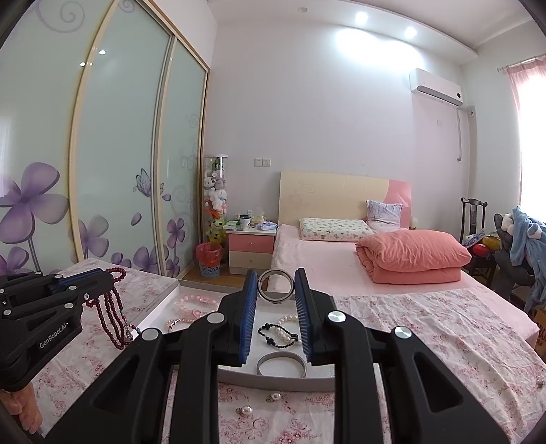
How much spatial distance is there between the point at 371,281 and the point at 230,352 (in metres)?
1.267

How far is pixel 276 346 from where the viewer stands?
297 mm

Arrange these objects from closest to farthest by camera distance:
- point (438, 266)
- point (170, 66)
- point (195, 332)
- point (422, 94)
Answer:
point (195, 332) < point (438, 266) < point (170, 66) < point (422, 94)

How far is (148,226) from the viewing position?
144.4 centimetres

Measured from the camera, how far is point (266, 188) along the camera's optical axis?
2.304m

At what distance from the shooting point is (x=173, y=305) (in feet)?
1.249

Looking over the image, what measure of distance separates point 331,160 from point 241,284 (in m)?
1.543

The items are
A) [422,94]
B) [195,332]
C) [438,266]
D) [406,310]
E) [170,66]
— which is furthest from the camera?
[422,94]

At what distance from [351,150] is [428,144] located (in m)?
1.078

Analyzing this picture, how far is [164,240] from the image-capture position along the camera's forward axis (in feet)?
5.392

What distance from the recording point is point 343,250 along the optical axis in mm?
1609

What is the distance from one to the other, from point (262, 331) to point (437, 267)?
1170 millimetres

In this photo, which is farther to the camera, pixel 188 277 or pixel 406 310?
pixel 188 277

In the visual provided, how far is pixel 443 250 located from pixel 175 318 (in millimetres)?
1360

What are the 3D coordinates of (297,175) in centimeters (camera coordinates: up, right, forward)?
(48.0, 25.5, 219.6)

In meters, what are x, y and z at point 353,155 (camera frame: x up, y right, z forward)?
(0.718, 0.862, 2.167)

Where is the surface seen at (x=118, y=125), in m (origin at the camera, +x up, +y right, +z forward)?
(0.585, -0.942, 0.983)

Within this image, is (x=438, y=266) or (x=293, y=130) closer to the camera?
(x=438, y=266)

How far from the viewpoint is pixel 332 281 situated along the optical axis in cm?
115.7

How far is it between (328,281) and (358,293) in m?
0.193

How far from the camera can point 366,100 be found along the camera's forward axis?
202.6 centimetres

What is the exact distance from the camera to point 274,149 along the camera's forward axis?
222.0cm
